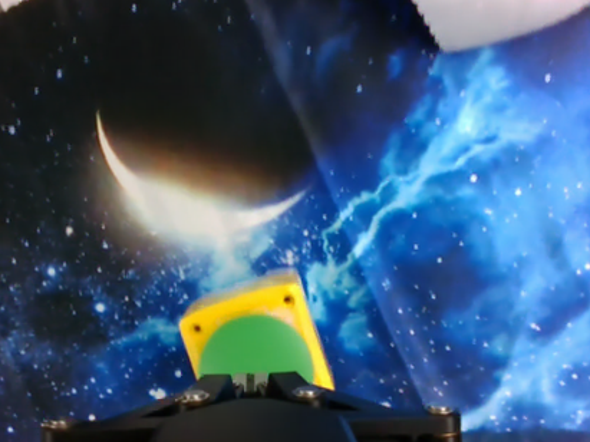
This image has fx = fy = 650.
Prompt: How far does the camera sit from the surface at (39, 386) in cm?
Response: 41.5 centimetres

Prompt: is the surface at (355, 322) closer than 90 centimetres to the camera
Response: yes

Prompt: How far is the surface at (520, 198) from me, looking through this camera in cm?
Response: 41.1 centimetres

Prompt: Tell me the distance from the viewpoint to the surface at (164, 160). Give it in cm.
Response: 40.6 centimetres

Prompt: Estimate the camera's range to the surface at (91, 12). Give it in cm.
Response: 39.8 centimetres

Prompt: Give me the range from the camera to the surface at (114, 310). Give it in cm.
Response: 41.2 centimetres

